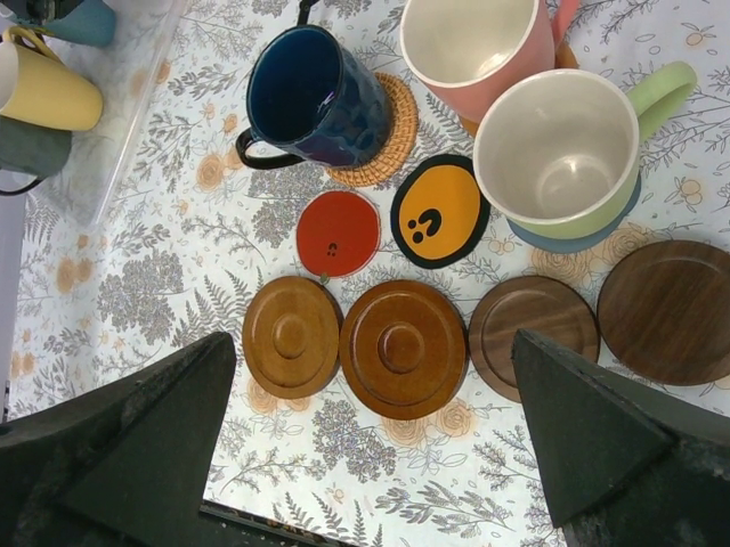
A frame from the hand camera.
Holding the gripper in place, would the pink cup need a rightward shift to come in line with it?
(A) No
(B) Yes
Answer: A
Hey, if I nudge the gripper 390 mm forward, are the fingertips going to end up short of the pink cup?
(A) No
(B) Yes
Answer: A
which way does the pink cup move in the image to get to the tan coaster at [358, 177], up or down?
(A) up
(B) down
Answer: B
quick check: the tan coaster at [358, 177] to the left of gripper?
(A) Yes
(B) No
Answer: A
